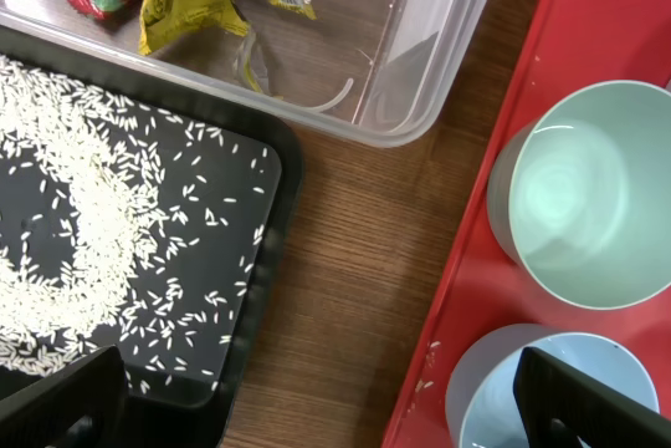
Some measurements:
Please estimate how far the red tray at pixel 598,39 lies ahead of the gripper tips along its pointing axis. Use cm. Leave out the unit.
20.0
In this wrist-cam shot, is the red tray on the left or the right side of the fingers?
right
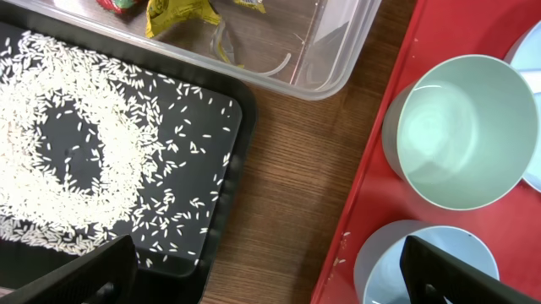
Please estimate how far the yellow wrapper at pixel 162,19 lies ahead of the gripper tips along its pointing axis. Use cm. Leave out the unit.
12.8
In this wrist-cam shot, is the red tray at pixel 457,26 on the left or the right side of the fingers?
right
